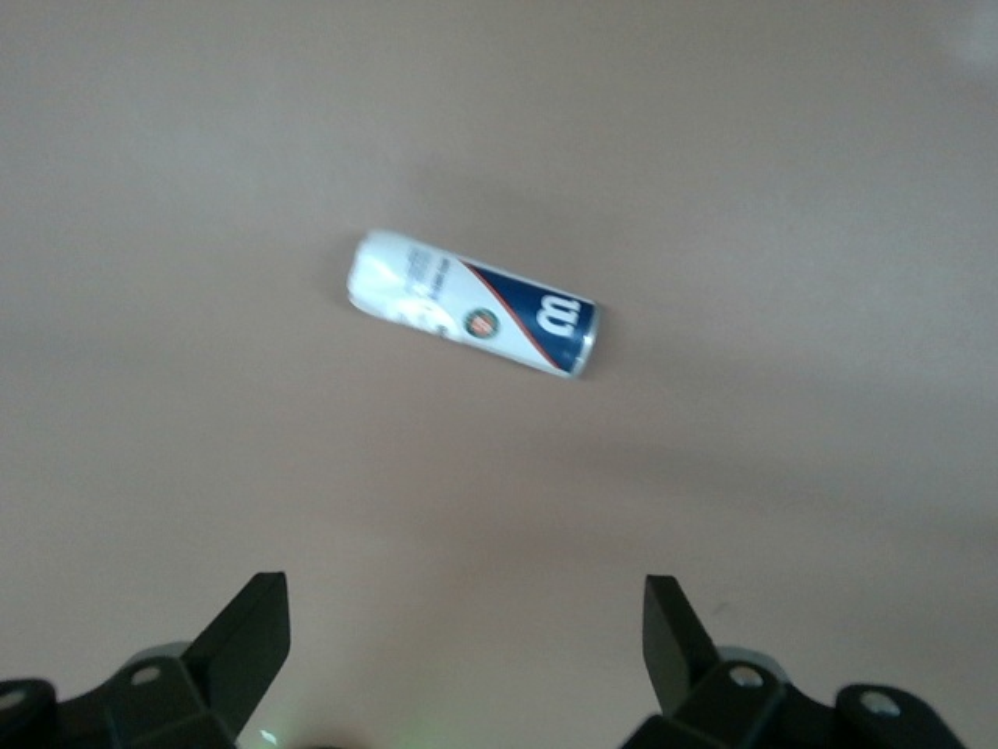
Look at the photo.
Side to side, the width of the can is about 70mm.
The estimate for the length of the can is 213mm.
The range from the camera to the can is 507mm.
